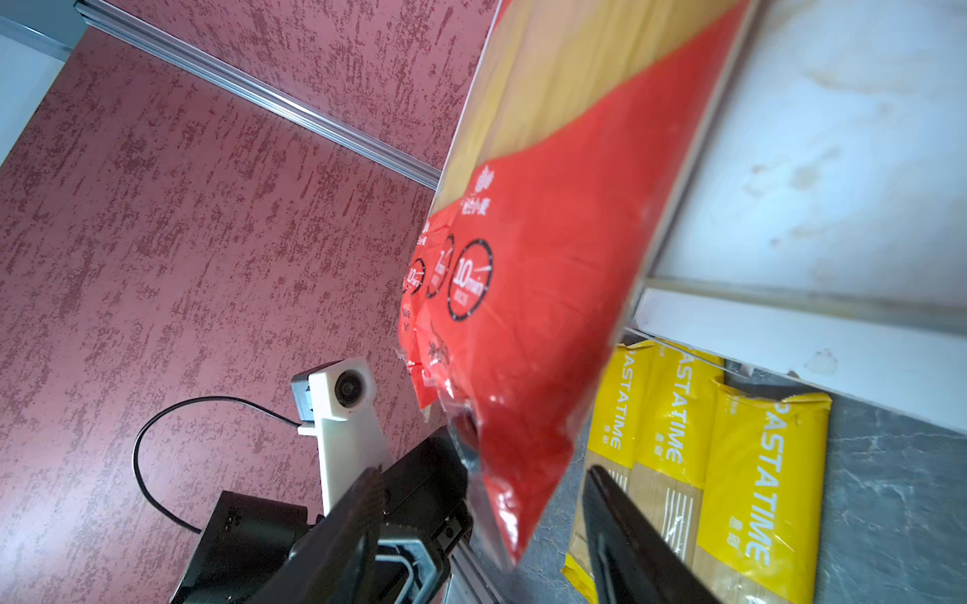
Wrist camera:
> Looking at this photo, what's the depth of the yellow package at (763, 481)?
Estimated at 29 cm.
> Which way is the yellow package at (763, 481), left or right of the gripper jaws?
The answer is right.
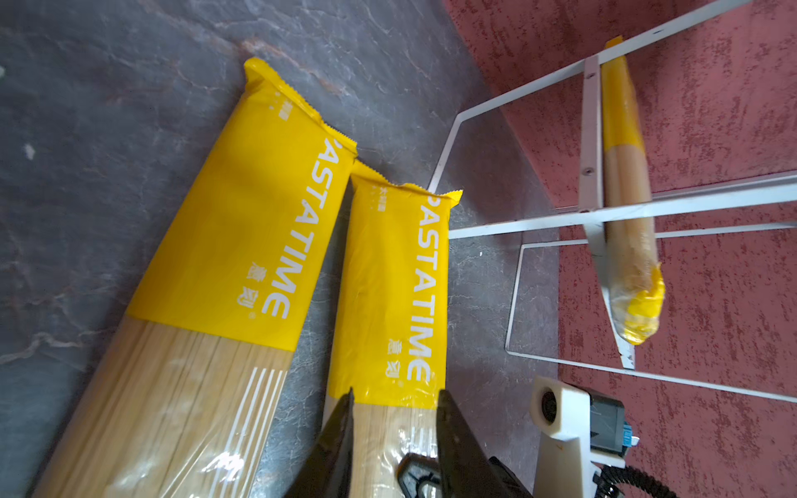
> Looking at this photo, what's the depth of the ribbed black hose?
Estimated at 18 cm.
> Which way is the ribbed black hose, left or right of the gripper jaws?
The answer is right.
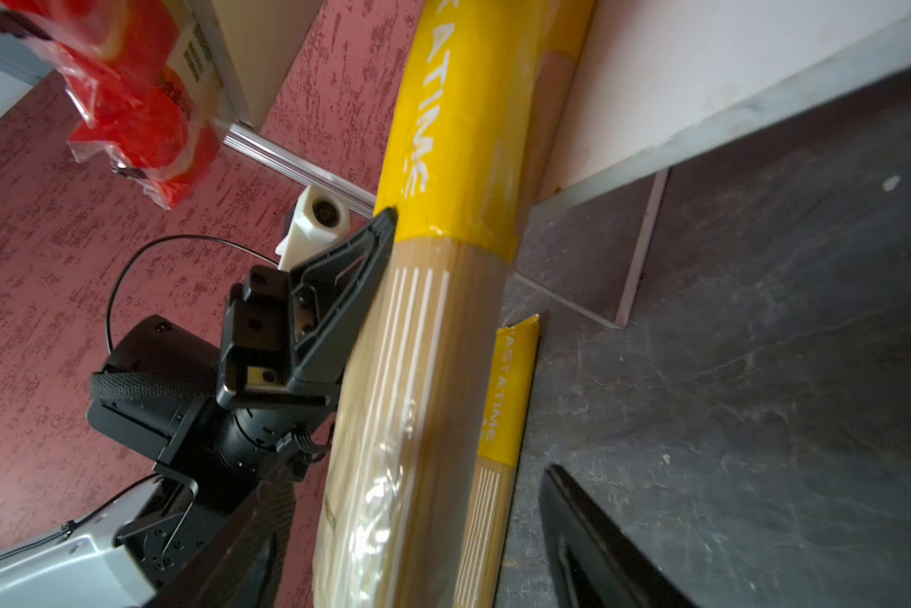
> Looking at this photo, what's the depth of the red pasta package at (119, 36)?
Estimated at 11 cm.
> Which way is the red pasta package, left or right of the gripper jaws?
The answer is left.
